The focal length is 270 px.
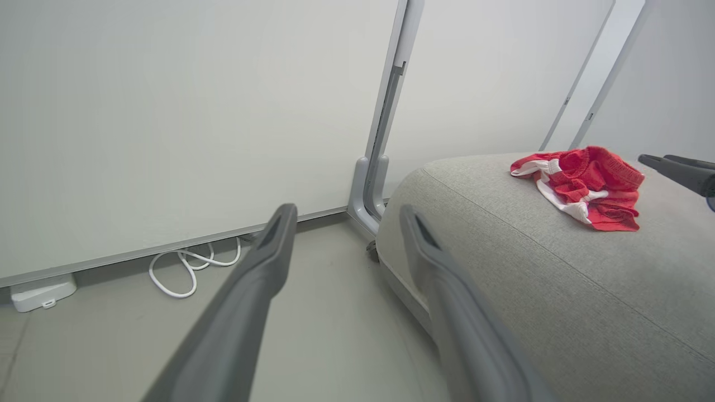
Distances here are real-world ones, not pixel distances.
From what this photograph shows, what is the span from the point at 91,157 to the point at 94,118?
67mm

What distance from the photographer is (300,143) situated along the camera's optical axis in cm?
64.1

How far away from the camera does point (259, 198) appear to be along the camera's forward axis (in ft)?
2.135

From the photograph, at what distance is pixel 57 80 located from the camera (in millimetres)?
363

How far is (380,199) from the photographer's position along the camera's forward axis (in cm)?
87.9

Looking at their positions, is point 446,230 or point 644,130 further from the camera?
point 644,130

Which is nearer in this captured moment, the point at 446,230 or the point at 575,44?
the point at 446,230

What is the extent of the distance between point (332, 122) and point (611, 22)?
1270mm

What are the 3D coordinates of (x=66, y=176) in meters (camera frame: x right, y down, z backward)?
(-0.474, -0.026, -0.423)

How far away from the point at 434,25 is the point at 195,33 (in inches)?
21.31

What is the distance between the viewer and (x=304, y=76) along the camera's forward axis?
56.6 cm

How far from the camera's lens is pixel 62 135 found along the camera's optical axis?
1.299 feet

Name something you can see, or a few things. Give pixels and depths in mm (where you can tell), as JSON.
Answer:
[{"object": "pale wall panel", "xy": [168, 111], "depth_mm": 462}, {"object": "small white box", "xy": [41, 291]}, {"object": "grey upright post", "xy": [380, 139], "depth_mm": 787}]

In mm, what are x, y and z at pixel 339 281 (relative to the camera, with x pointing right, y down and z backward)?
(-45, 221, -678)

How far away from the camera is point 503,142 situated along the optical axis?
1158 millimetres

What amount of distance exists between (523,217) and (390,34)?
496mm

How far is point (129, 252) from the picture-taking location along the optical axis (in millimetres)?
539
